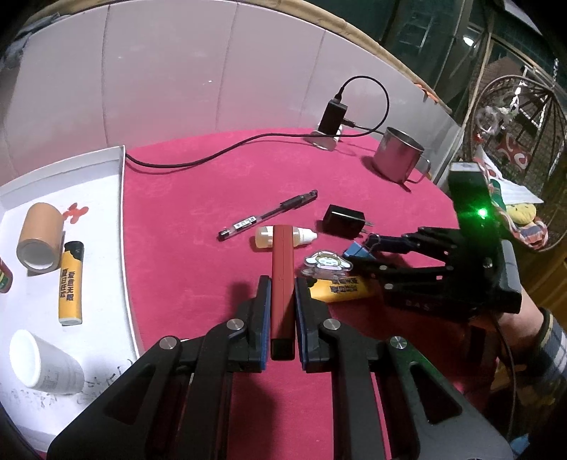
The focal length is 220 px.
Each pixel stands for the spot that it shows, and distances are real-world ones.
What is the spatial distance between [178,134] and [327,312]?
357 millimetres

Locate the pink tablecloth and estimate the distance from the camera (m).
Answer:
(198, 219), 0.214 m

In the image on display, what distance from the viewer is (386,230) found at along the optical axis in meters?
0.28

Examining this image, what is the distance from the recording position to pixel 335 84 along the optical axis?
0.41m

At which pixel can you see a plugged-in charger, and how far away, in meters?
(333, 113), 0.355 meters

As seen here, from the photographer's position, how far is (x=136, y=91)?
0.22 m

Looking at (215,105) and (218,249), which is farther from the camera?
(215,105)

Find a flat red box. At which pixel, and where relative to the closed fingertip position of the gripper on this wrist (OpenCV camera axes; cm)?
(282,280), offset (0.2, -0.9, -1.8)

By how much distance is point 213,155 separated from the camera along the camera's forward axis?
0.29 metres

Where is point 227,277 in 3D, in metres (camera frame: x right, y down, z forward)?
(-0.045, 0.039, 0.179)

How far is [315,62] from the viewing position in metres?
0.34

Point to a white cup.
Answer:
(39, 363)

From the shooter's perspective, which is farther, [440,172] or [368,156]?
[440,172]

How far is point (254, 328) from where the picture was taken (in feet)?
0.26

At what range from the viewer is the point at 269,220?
0.24m

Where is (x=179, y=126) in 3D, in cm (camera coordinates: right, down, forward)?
(-16.7, -17.5, 30.5)

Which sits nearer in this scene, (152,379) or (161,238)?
(152,379)

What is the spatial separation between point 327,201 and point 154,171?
0.24m

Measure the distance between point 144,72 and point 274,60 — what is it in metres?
0.23

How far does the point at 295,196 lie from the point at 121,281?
0.21 m

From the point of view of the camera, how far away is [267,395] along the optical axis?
12.1 cm

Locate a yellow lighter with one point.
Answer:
(71, 283)

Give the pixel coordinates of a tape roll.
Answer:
(41, 237)
